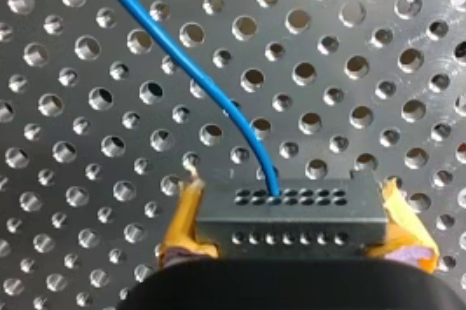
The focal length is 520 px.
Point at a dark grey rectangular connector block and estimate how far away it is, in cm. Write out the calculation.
Location: (320, 222)
Edge pixels: (197, 224), (385, 212)
Span in the image = sqrt((385 - 197)^2 + (224 - 212)^2) = 188 px
Actual span ≈ 4.1 cm
Depth = focal length * actual span / span in the image = 520 * 4.1 / 188 = 11.3 cm
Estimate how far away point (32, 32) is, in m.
0.198
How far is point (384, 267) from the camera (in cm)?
8.2
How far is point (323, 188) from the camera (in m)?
0.121
